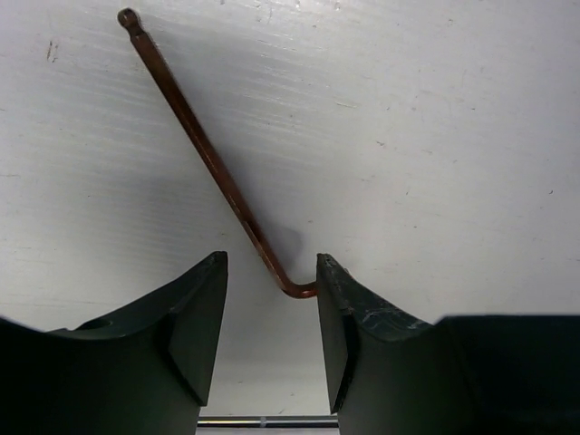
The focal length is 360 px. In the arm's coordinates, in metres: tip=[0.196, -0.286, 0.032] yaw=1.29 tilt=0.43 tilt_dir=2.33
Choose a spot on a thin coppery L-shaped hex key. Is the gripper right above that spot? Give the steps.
Thin coppery L-shaped hex key: pixel (141, 41)
Spot straight below the gripper: (263, 238)
Offset right in the image ~ -0.037 m
Offset up in the image ~ 0.083 m
Image right, in the arm's axes = (cos(yaw), sin(yaw)) = (cos(1.29), sin(1.29)) = (0.277, 0.961)
Image up, in the arm's axes = (-sin(yaw), cos(yaw)) = (-0.961, 0.277)
Move = offset right * image right + offset up * image up = -0.037 * (0.277, 0.961) + 0.083 * (-0.961, 0.277) = (-0.090, -0.013) m
New position = tip + move = (0.196, -0.286) + (-0.090, -0.013) = (0.106, -0.299) m
Distance to move = sqrt((-0.090)**2 + (-0.013)**2) = 0.091 m
Lined up (within 0.02 m)? 0.091 >= 0.02, so no
